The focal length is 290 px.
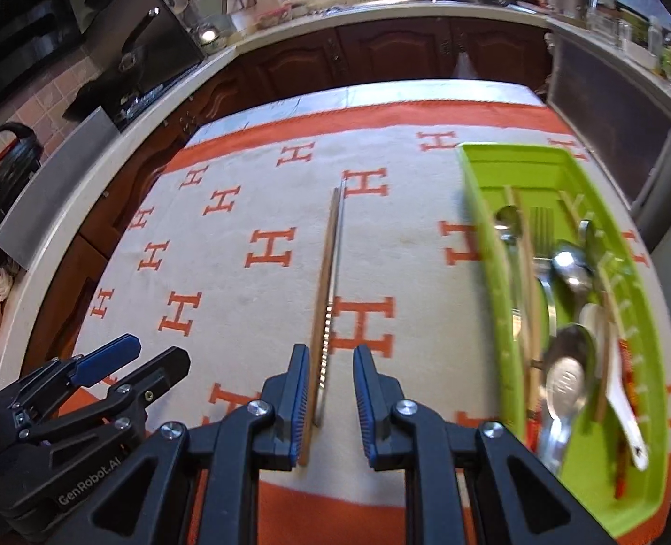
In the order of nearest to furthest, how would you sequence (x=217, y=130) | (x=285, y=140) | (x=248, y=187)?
(x=248, y=187) < (x=285, y=140) < (x=217, y=130)

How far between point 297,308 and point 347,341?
4.9cm

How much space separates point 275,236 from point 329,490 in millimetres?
216

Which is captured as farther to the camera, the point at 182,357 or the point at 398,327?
the point at 398,327

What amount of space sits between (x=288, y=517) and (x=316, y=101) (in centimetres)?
54.6

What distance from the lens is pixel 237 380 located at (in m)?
0.195

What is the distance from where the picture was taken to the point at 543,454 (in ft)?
0.329

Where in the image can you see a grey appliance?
(611, 124)

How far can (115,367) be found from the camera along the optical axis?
0.440 ft

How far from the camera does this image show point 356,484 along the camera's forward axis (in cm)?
13.8

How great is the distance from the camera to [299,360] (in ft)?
0.356

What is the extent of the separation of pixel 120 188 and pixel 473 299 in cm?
59.3

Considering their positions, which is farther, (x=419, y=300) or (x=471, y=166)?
(x=471, y=166)

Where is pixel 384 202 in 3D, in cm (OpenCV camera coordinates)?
(4.5, -6.4, 25.5)

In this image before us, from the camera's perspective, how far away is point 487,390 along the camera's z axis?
0.150 meters

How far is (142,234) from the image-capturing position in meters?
0.345

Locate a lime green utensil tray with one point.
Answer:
(484, 246)

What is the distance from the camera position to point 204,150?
43.3cm

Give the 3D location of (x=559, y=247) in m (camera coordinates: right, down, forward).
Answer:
(0.176, -0.021, 0.176)
